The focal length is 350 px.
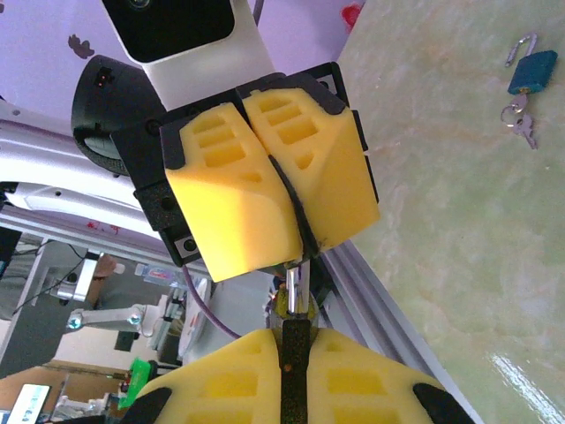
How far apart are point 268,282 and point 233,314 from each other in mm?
158

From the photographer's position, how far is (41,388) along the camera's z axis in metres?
2.732

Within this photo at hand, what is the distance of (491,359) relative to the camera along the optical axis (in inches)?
8.21

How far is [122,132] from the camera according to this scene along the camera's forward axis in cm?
12.9

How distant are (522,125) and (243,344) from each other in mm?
252

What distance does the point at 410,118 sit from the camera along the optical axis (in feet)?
1.174

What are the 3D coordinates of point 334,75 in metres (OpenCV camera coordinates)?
(0.022, -0.060, 0.151)

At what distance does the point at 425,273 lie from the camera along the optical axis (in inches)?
10.89

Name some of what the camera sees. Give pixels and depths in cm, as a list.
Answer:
- key [524,126]: 23.6 cm
- blue padlock [532,72]: 23.4 cm

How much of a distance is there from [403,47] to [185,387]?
45.6cm

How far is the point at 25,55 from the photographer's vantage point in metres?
0.588

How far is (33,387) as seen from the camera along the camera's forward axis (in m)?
2.720

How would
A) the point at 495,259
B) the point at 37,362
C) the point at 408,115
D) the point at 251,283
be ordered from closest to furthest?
the point at 495,259, the point at 408,115, the point at 251,283, the point at 37,362

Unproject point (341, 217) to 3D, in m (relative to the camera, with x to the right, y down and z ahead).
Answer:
(0.013, 0.001, 0.079)

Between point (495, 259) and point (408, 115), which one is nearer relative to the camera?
point (495, 259)

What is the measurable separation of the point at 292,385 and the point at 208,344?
0.738 m

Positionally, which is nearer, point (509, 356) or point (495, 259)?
point (509, 356)

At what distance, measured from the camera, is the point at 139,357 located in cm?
247.9
